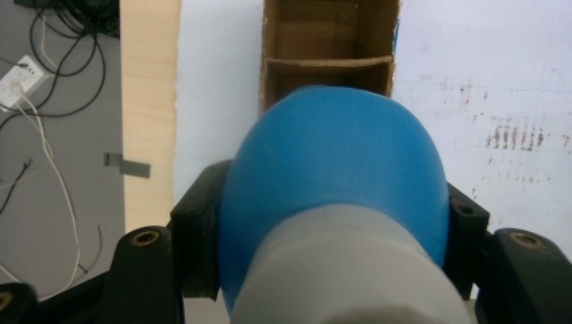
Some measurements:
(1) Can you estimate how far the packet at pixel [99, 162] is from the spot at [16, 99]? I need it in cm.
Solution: No packet in view, so I can't say.
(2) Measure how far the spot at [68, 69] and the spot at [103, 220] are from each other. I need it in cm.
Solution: That's roughly 59.9 centimeters.
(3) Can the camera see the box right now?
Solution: yes
